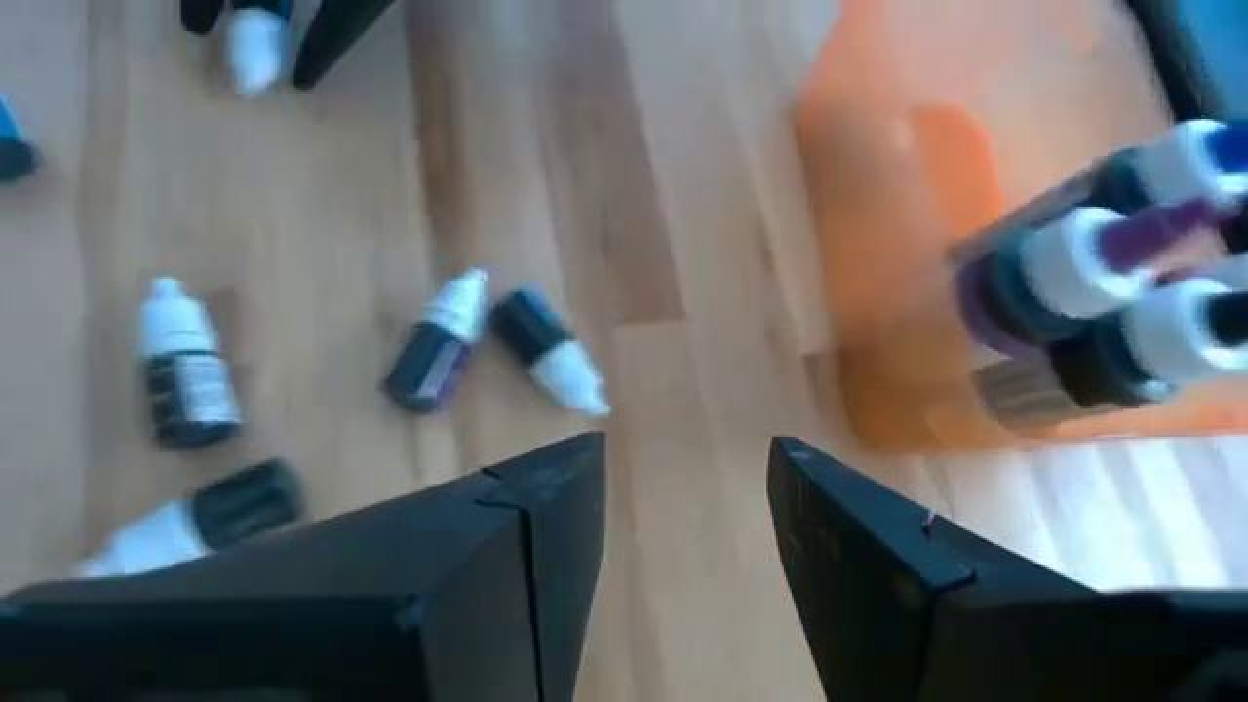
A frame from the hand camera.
- in the photo, does the dark food coloring bottle located at (197, 418) have to go down or up to get to the dropper bottle located at (1067, 272)?
A) up
B) down
- A
- Is the dropper bottle located at (1067, 272) narrow enough for the robot's fingers, which open to 0.05 metres?
A) No
B) Yes
- B
- Which side is the dropper bottle located at (1067, 272) on compared to the dark food coloring bottle located at (197, 418) in the image, right or left?
A) right
B) left
- A
